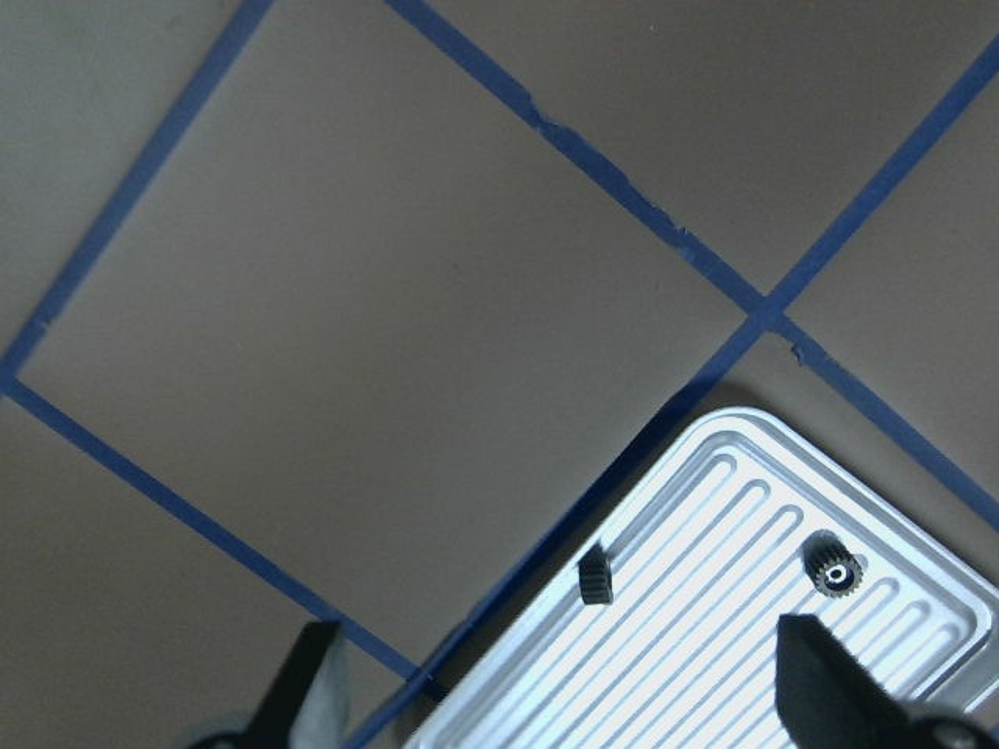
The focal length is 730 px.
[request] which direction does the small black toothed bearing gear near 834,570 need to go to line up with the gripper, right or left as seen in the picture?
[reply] left
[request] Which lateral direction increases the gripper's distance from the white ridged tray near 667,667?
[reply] left
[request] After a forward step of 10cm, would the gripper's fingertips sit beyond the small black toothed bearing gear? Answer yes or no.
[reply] no
